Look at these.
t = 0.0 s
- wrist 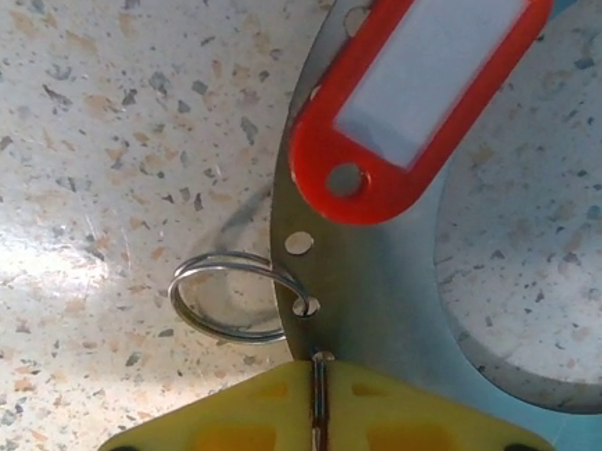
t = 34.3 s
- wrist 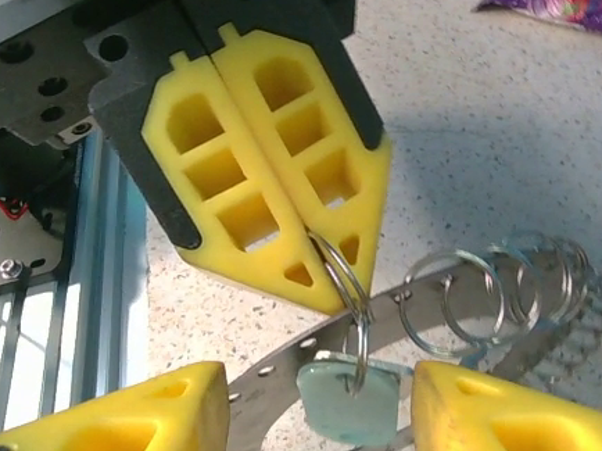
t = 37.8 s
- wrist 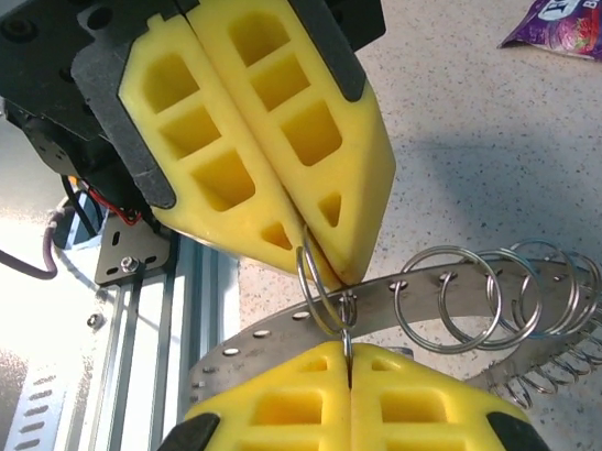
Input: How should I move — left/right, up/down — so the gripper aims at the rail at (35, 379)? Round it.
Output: Approximately 24 centimetres to the left and 19 centimetres down.
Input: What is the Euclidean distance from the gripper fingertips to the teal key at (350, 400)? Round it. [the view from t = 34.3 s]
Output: 3 centimetres in a straight line.
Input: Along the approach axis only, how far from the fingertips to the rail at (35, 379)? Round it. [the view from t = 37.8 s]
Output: Around 16 centimetres to go.
